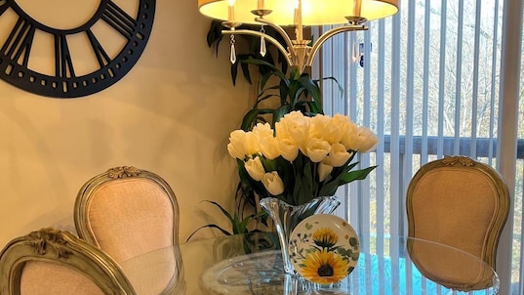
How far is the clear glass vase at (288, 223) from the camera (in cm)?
196.3
